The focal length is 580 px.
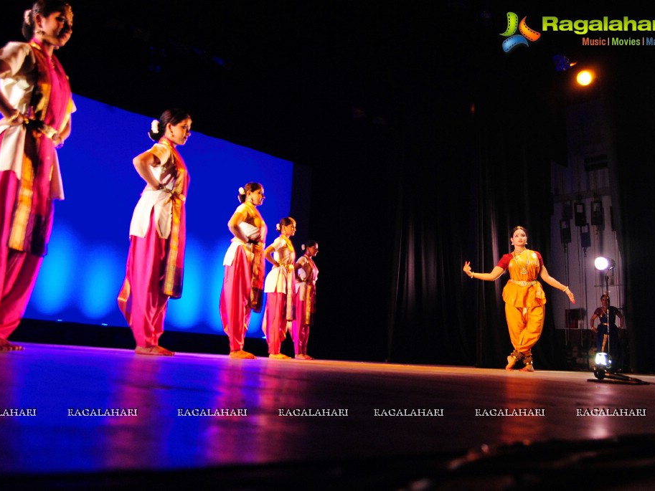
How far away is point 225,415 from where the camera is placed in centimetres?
71

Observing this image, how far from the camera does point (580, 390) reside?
7.10 feet

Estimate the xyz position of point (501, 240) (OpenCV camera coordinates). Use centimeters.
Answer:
(245, -7, 821)

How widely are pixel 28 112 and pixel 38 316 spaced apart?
4.02 m

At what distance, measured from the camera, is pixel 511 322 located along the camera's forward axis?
273 inches

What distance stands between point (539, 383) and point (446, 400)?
1644 millimetres

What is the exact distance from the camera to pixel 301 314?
23.2 ft

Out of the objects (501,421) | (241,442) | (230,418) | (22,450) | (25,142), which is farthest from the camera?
(25,142)

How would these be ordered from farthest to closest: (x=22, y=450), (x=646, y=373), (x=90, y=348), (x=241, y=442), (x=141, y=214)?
1. (x=646, y=373)
2. (x=90, y=348)
3. (x=141, y=214)
4. (x=241, y=442)
5. (x=22, y=450)

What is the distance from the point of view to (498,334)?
8.05 meters

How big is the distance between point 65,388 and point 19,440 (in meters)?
0.52

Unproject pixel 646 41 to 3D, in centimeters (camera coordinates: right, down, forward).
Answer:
(411, -263, 757)

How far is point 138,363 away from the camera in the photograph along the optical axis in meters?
2.15

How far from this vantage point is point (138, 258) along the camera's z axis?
360cm

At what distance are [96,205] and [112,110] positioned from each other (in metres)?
1.20

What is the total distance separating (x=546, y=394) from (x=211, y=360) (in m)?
2.20

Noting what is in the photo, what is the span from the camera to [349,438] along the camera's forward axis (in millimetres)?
572

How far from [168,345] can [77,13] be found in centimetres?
393

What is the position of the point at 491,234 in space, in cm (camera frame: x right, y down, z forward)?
(230, -15, 820)

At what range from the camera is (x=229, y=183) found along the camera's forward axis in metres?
7.83

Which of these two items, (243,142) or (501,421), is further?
(243,142)

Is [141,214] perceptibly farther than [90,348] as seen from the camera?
No

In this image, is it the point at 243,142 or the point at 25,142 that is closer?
the point at 25,142
